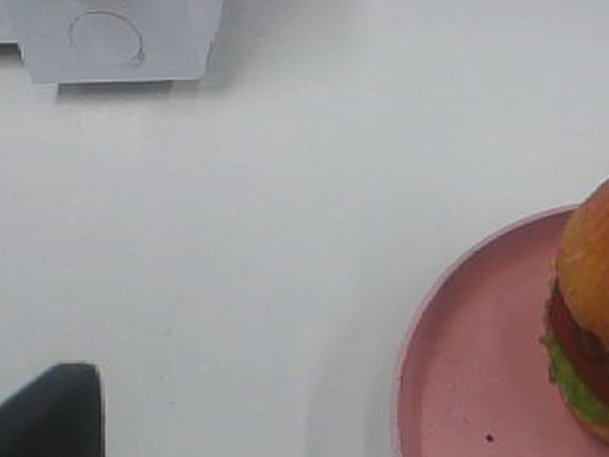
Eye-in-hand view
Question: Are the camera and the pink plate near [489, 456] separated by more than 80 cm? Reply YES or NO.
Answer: NO.

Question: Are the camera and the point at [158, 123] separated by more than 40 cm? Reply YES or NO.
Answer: YES.

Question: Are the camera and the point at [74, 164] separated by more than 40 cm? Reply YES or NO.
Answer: YES.

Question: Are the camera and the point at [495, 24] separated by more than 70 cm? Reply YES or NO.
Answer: NO.

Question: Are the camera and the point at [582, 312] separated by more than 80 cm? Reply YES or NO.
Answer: NO.

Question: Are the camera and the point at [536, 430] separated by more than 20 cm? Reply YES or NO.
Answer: YES.

